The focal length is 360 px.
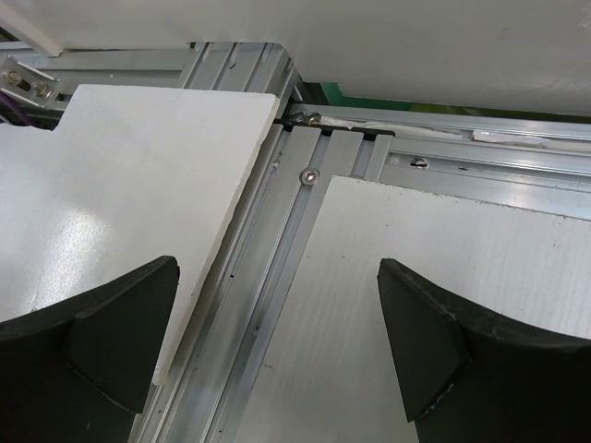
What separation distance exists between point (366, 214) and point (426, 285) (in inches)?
3.38

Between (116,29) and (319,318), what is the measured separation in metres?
0.303

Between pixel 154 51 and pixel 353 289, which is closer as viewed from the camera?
pixel 353 289

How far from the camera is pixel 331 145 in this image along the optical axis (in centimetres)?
23.6

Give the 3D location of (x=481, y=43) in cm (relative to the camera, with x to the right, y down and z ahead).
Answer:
(10.2, -9.5, 18.9)

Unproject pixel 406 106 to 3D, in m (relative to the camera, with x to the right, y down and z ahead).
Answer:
(0.085, -0.085, 0.259)

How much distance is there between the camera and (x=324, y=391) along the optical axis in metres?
0.167

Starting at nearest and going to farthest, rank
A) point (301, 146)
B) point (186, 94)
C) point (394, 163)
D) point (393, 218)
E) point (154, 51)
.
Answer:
point (393, 218) < point (394, 163) < point (301, 146) < point (186, 94) < point (154, 51)

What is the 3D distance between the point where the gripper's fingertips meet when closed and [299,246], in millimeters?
68

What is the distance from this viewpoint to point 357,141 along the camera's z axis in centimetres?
23.0

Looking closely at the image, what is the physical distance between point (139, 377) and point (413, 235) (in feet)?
0.436

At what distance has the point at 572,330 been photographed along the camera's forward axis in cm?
14.2

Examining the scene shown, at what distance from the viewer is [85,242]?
10.23 inches

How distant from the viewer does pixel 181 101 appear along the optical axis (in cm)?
27.3

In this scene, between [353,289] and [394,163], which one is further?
[394,163]

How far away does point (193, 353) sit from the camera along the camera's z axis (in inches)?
8.53

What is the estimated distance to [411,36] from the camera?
0.202 m

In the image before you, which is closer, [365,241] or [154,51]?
[365,241]

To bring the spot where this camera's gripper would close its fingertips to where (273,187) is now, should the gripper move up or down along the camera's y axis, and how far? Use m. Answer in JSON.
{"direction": "up", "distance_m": 0.041}

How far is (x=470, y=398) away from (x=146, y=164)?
0.250 metres

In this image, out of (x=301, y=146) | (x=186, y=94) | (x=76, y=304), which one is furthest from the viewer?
(x=186, y=94)

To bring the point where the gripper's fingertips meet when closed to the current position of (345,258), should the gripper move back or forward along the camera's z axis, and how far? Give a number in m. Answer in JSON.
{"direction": "forward", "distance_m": 0.037}

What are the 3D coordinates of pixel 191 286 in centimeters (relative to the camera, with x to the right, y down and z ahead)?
(-5.6, 3.6, 21.0)

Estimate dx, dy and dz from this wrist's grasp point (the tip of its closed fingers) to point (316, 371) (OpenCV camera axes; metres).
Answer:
(0.019, 0.053, 0.022)

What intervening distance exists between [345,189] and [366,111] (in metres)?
0.080

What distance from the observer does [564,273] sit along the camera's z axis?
0.149 metres

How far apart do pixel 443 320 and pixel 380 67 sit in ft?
0.647
